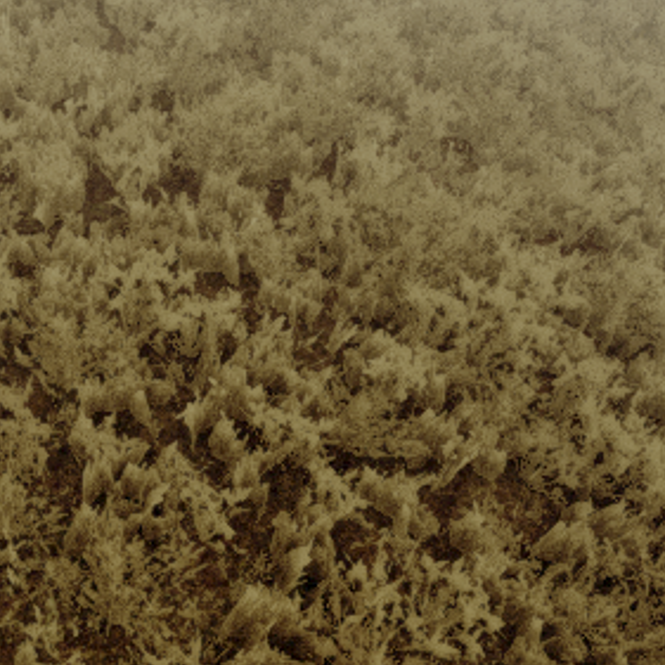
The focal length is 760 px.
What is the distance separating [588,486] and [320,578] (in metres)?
1.78

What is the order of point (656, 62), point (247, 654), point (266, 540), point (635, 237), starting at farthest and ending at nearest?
point (656, 62) → point (635, 237) → point (266, 540) → point (247, 654)

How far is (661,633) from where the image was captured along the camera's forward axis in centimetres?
411

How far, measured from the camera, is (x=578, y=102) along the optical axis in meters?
7.82

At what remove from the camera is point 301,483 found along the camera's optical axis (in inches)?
178

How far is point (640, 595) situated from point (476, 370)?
1.58 meters

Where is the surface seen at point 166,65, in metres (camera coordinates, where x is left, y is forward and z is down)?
(1.55, 6.59, -2.50)

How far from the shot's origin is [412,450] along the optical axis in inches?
184

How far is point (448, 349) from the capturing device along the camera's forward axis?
5.54 m

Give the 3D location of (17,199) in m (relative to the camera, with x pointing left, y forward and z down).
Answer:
(2.30, 5.17, -0.97)

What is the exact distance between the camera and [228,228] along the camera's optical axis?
5262mm

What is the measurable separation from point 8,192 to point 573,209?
15.5 feet

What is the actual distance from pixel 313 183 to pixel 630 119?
3731mm

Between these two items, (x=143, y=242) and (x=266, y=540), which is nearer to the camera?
(x=266, y=540)

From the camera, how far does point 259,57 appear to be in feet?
24.0

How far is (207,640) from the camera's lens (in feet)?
12.7

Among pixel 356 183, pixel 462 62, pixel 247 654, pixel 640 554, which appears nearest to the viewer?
pixel 247 654

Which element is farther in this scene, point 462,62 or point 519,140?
point 462,62

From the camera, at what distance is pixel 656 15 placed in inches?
385

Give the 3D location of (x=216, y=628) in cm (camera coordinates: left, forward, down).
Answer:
(58, 385, 136)

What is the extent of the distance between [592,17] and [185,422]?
8.29m

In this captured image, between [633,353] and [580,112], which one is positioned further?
[580,112]

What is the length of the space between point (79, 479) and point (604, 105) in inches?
239
